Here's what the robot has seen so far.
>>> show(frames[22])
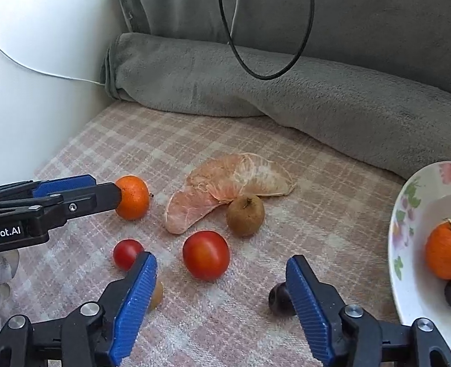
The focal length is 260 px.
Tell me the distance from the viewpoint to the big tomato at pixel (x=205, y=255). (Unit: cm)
Estimated at 16.0 centimetres.
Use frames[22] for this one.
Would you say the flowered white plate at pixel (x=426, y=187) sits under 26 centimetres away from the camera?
yes
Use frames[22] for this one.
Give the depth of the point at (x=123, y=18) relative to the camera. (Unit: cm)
Maybe 33.8 centimetres.
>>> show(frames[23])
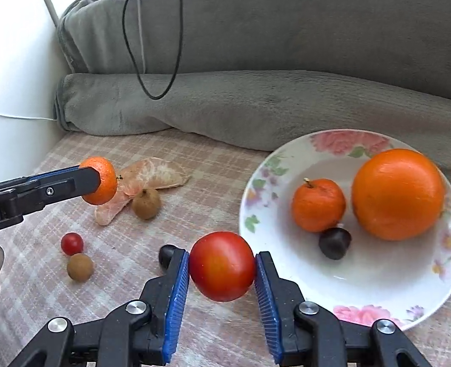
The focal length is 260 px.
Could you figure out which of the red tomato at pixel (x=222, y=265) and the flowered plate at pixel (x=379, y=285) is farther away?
My answer is the flowered plate.
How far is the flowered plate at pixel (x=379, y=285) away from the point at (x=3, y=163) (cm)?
They're about 53.8 centimetres apart.
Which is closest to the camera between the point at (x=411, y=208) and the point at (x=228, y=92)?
The point at (x=411, y=208) is closer to the camera.
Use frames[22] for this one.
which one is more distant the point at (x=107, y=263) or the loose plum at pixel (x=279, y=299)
The point at (x=107, y=263), I'd say.
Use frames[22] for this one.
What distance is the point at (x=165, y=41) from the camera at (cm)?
The depth is 31.6 centimetres.
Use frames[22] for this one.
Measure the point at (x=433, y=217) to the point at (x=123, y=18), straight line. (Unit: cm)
I'd say 47.0 centimetres.
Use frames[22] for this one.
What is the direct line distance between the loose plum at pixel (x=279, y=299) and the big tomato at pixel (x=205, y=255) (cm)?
About 5.3 centimetres, straight-line.
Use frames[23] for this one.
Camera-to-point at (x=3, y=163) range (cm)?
Roughly 33.6 centimetres from the viewpoint.
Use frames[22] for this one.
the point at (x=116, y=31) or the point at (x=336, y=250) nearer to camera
The point at (x=336, y=250) is closer to the camera.
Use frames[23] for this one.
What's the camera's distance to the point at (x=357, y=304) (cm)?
Close to 13.5 centimetres.
